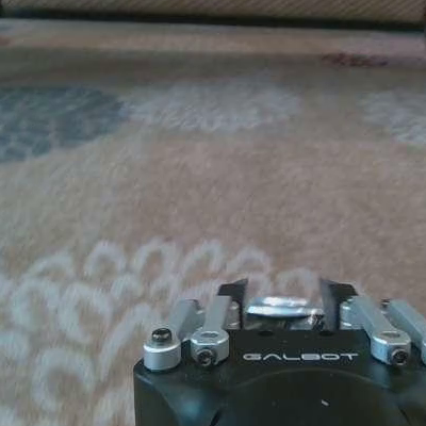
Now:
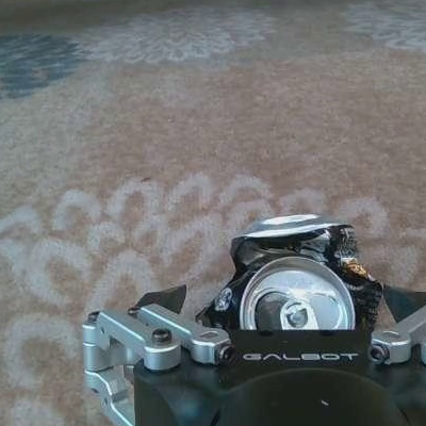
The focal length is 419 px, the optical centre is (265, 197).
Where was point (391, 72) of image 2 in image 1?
[395, 166]
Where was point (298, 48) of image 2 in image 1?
[317, 131]
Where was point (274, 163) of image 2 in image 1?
[278, 240]
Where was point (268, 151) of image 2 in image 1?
[275, 228]
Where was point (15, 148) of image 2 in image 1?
[60, 195]
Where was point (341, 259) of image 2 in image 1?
hidden
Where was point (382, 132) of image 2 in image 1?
[378, 223]
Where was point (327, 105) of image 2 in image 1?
[333, 191]
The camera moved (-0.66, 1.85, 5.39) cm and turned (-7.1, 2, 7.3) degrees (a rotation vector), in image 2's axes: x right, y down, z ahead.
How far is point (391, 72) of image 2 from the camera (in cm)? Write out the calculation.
Same point in image 1: (395, 166)
Lens distortion: small
Corrected for the turn = (395, 166) rotated by (7.1, -2, -7.3) degrees = (373, 98)
Disparity in y = 98 - 72 = 26 px
Pixels from centre = 98 - 197 = -99 px
Depth = (focal length · move down - pixels from centre · move ahead) / disparity = (419 · 1.85 - (-99) · 5.39) / 26 = (775.15 - (-533.61)) / 26 = 1308.76 / 26 = 50.3 cm
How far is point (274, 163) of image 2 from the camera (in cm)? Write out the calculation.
Same point in image 1: (278, 240)
Lens distortion: small
Corrected for the turn = (278, 240) rotated by (7.1, -2, -7.3) degrees = (265, 187)
Disparity in y = 187 - 163 = 24 px
Pixels from centre = 187 - 197 = -10 px
Depth = (focal length · move down - pixels from centre · move ahead) / disparity = (419 · 1.85 - (-10) · 5.39) / 24 = (775.15 - (-53.9)) / 24 = 829.05 / 24 = 34.5 cm
